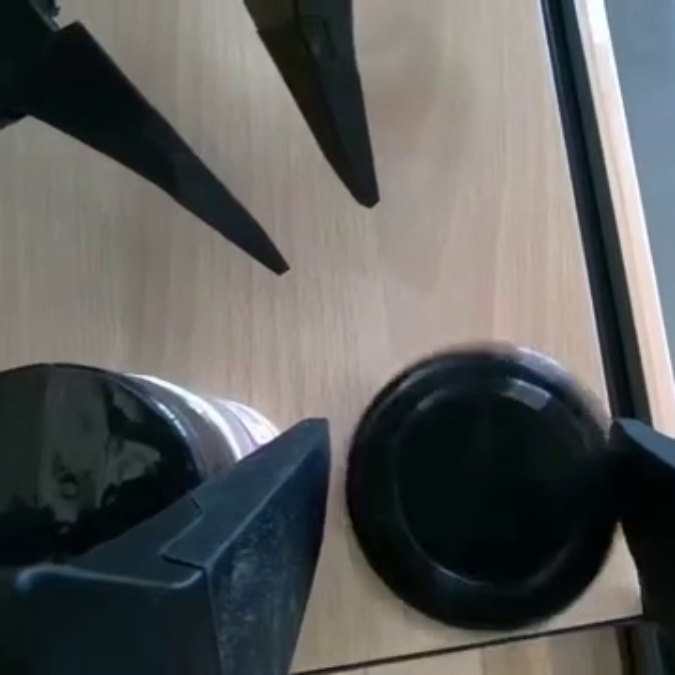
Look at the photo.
<question>Before grasping the black cap at column 484, row 516, what lateral and vertical alignment move is needed?</question>
<answer>Slide 0.0 inches to the right and 0.1 inches down.</answer>
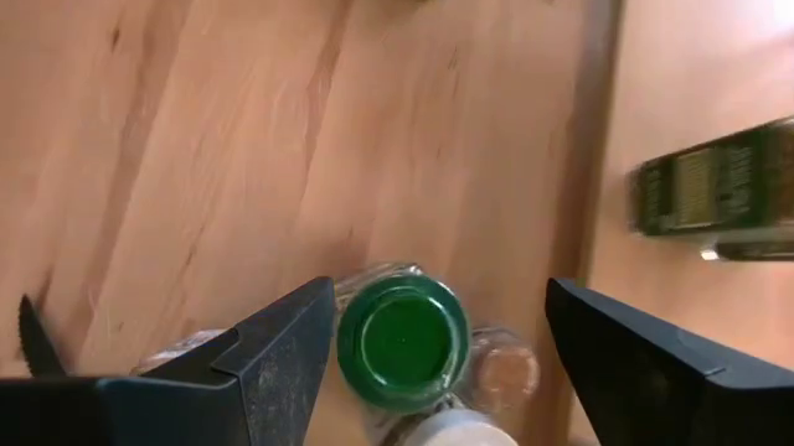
<question>Before grasping the green cap at column 403, row 323, what lateral and vertical alignment move is needed?</question>
<answer>Slide 0.4 inches to the left and 0.8 inches down.</answer>
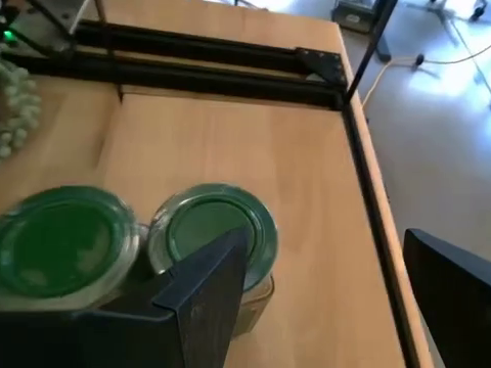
<question>Before grasping the green cap at column 213, row 209, what lateral and vertical alignment move is needed?</question>
<answer>Slide 1.6 inches to the left and 0.2 inches up.</answer>
